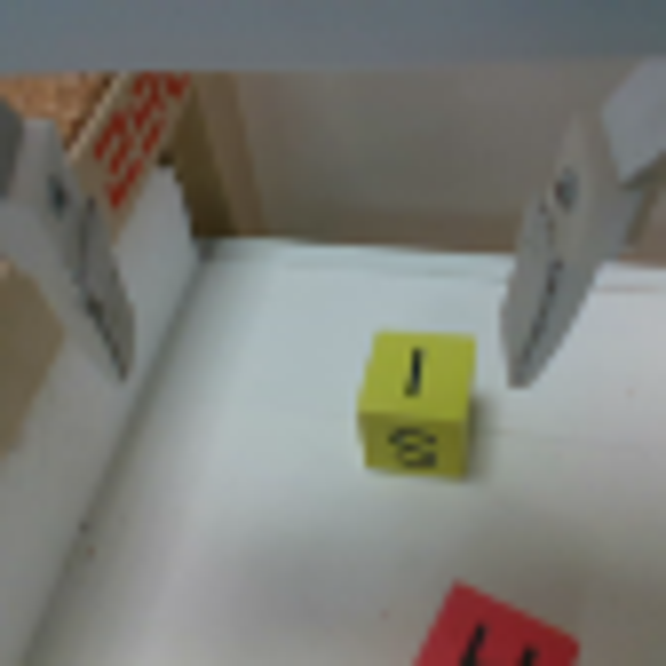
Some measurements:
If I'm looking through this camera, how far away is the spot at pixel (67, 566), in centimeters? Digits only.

27.2

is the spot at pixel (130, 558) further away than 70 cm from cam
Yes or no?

no

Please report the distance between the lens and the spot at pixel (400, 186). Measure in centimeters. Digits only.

45.1

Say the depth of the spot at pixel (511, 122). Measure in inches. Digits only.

16.1

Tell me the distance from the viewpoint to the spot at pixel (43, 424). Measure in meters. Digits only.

0.249

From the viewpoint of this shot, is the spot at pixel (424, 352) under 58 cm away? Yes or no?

yes

